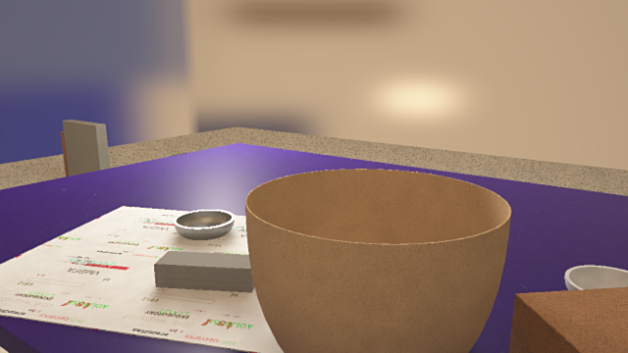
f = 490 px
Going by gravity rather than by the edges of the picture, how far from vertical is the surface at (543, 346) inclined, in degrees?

around 0 deg

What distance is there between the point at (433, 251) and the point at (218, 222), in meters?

around 0.551 meters

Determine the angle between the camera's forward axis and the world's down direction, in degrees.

around 76 deg

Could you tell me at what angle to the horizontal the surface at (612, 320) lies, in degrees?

around 0 deg

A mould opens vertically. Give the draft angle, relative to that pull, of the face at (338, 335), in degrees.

around 11 deg

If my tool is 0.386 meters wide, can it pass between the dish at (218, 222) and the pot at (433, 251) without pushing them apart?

no

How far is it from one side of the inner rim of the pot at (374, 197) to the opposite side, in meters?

around 0.236 meters

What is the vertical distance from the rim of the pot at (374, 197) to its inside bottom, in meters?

around 0.148 meters

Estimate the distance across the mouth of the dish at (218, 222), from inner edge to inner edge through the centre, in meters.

around 0.090 meters

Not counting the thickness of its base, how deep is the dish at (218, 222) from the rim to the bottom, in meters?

around 0.020 meters

